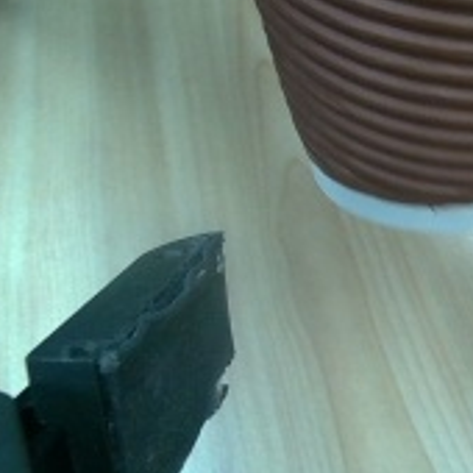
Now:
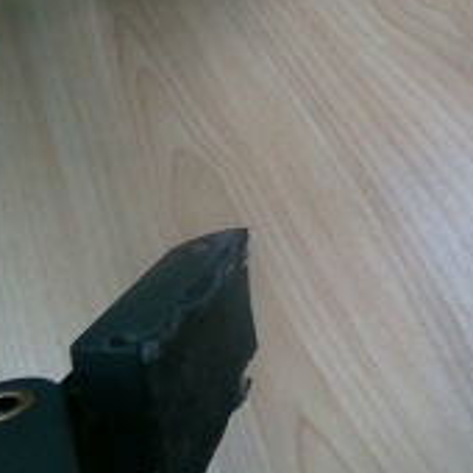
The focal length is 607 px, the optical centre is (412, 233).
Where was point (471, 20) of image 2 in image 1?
out of view
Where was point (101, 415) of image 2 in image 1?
on the gripper
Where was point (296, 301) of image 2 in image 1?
[405, 363]
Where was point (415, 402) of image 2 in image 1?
out of view
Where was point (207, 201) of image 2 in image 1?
[317, 225]
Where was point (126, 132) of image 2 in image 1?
[239, 129]
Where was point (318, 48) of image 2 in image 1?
hidden
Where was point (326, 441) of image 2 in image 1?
out of view
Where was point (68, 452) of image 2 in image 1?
on the gripper
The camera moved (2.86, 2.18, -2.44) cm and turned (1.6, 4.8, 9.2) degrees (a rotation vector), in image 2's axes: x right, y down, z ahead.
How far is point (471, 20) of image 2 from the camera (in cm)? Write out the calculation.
Match in image 1: out of view, so can't triangulate
Estimated depth ≈ 26.8 cm
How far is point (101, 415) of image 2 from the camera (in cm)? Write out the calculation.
Match in image 1: it moves with the camera, so can't triangulate
Estimated depth ≈ 6.6 cm
